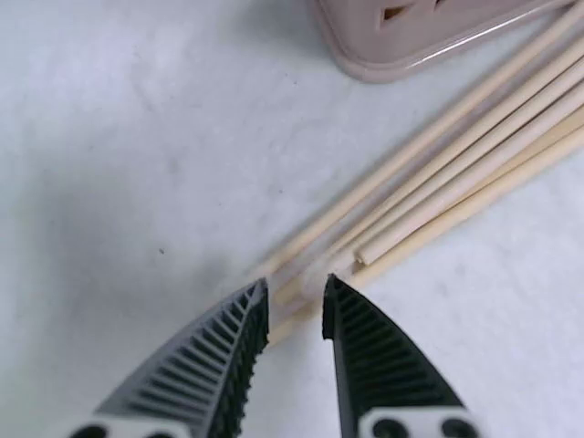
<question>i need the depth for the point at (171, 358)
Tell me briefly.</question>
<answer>I'd say 94 mm.</answer>
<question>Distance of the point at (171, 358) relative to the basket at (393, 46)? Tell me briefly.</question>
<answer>Just about 127 mm.</answer>
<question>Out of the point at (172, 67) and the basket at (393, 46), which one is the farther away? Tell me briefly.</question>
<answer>The point at (172, 67) is farther.</answer>
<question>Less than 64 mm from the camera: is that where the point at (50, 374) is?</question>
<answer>No</answer>
